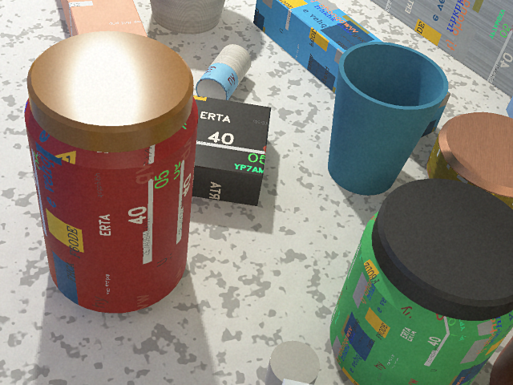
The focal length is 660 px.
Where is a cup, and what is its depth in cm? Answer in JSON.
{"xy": [374, 124], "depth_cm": 40.4}
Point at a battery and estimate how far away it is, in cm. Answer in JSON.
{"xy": [224, 73], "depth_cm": 49.2}
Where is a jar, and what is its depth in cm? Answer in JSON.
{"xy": [427, 287], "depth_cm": 28.3}
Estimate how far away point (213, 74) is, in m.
0.49
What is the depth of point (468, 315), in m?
0.29
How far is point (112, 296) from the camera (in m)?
0.35
